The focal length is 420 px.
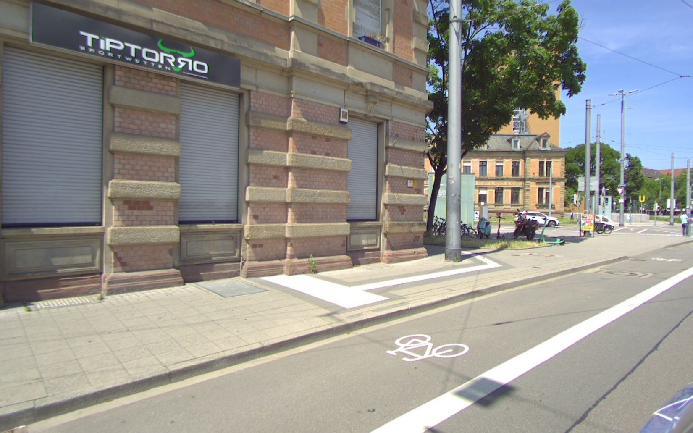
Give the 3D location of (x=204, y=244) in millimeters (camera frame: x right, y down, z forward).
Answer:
(-2472, 470, 7192)

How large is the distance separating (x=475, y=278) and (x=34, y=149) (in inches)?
304

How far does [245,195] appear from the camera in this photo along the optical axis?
25.2ft

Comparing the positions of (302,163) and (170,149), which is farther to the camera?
(302,163)

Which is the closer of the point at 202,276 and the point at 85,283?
the point at 85,283

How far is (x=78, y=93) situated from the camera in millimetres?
5968

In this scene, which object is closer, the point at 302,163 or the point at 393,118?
the point at 302,163

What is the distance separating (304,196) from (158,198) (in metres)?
2.78

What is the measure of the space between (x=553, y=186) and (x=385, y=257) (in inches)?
2592

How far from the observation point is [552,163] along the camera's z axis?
67.6 metres

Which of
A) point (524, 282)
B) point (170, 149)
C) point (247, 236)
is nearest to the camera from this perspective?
point (170, 149)

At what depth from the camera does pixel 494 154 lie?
224 ft

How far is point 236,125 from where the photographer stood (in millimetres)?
7758

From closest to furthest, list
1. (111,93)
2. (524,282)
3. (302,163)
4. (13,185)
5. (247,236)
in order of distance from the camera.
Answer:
(13,185) → (111,93) → (247,236) → (302,163) → (524,282)

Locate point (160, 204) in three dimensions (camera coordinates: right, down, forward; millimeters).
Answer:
(-2986, -189, 6585)

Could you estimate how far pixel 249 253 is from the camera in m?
7.71

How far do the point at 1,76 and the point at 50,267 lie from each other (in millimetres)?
2487

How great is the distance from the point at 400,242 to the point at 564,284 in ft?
12.0

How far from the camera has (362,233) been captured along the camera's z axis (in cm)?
975

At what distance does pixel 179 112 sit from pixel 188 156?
0.72m

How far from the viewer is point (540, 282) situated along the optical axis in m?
9.06

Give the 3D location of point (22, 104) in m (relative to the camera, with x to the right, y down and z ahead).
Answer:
(-4.42, -1.47, 5.51)

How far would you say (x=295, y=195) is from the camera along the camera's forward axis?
8.14 metres
